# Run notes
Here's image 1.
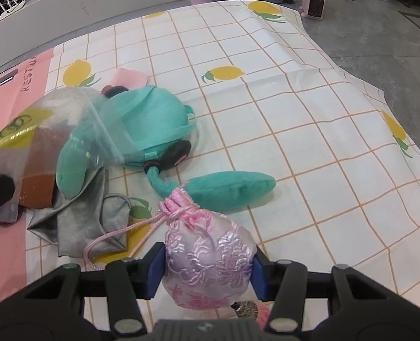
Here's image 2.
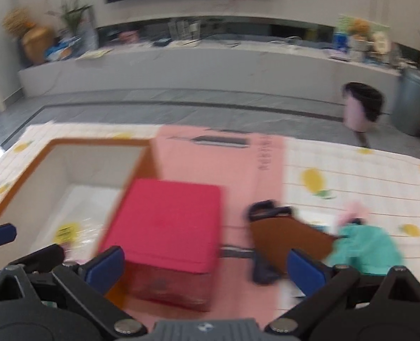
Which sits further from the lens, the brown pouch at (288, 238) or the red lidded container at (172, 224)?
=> the brown pouch
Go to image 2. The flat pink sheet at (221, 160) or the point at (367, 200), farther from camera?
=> the flat pink sheet at (221, 160)
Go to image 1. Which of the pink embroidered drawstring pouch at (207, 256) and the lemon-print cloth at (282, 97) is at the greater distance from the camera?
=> the lemon-print cloth
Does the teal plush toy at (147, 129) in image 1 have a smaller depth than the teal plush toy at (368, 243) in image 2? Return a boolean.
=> true
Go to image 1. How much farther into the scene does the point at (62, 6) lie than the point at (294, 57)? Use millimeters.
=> 806 mm
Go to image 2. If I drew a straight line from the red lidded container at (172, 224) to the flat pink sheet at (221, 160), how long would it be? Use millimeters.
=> 267 mm
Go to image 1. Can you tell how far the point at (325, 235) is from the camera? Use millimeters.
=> 205 mm
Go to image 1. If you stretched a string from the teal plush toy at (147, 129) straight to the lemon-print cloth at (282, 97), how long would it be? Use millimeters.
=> 155 mm
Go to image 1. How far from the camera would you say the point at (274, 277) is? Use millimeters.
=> 96 mm
